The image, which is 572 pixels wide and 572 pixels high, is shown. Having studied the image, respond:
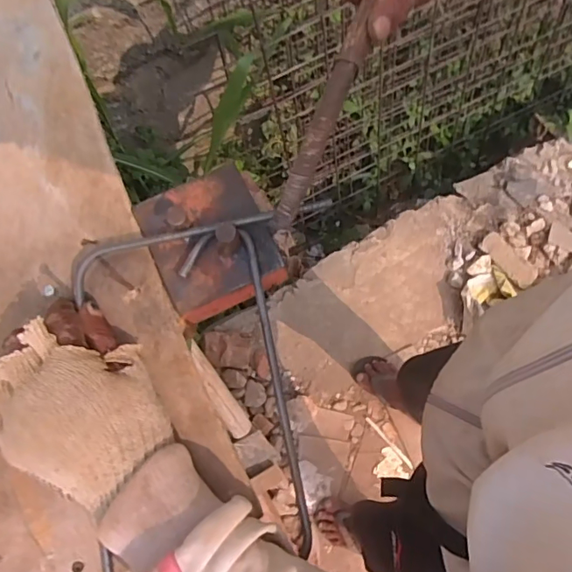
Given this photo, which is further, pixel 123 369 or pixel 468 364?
pixel 468 364

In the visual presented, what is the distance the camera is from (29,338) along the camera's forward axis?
0.305 metres

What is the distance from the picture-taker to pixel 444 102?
168.8 centimetres

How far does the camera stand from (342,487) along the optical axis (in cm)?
127.8

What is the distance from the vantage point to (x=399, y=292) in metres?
1.405

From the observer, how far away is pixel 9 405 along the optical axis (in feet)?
0.982

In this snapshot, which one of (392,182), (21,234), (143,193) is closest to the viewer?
(21,234)

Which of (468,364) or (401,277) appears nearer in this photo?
(468,364)

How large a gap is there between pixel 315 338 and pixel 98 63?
0.874 m

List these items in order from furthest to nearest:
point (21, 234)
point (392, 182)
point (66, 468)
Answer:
point (392, 182)
point (21, 234)
point (66, 468)

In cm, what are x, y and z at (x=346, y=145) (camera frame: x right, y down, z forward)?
(20.7, -47.7, 167.8)

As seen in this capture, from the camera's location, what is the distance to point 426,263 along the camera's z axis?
1.415 m

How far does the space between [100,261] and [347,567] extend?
43.93 inches

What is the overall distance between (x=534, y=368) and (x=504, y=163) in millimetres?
1423

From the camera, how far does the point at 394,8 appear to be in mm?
371

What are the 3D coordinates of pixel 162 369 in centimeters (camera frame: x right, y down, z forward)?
(-9.1, 6.2, 36.4)

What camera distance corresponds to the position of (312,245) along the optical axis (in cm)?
185.3

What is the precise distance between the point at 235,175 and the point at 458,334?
113.7 cm

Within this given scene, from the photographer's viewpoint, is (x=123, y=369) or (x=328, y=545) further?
(x=328, y=545)

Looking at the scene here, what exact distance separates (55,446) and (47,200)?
19.5 centimetres

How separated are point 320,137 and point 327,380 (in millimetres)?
1042

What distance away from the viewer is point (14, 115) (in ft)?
1.316

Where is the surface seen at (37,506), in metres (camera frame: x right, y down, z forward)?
(-0.172, 0.152, 0.340)
